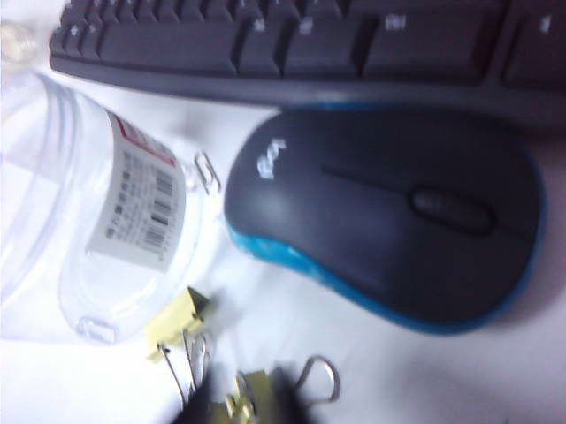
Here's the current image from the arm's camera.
Query: Report the depth value at point x=447, y=101. A rough figure will do. Say it as you would aloud.
Result: One hundred fourteen millimetres
Query: Could you estimate how much farther point x=313, y=314 is from the camera than point x=470, y=206? A rough figure will do. Say it as you would aloud.
Result: Thirty-nine millimetres
Query: Need the camera-distance difference: point x=117, y=358 minus point x=450, y=94. A rough figure will do. Say it as you would aloud.
Result: Fifty-nine millimetres
Query: Distance between point x=447, y=101 and point x=470, y=206 please
A rough figure will do. Say it as you would aloud.
Result: Thirty-six millimetres
